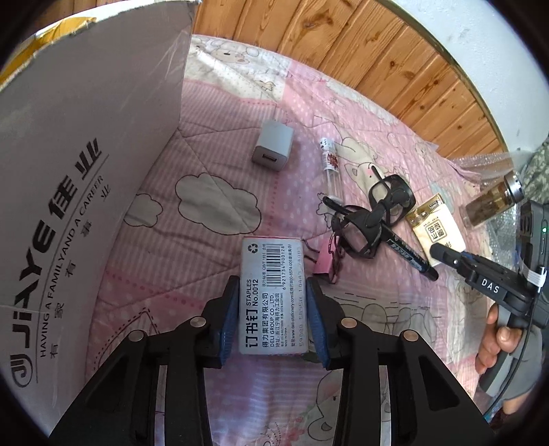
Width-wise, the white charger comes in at 3.0 centimetres.
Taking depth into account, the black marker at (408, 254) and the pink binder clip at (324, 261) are 11.2 centimetres apart.
